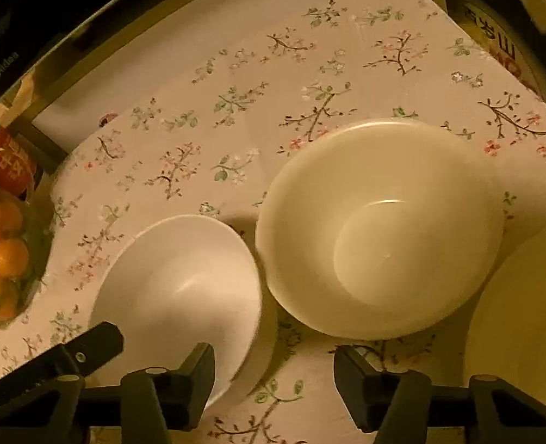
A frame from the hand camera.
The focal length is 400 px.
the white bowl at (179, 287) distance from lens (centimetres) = 20.9
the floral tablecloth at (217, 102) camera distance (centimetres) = 34.6
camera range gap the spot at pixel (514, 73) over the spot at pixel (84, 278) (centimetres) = 21.6
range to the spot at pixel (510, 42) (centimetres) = 47.9
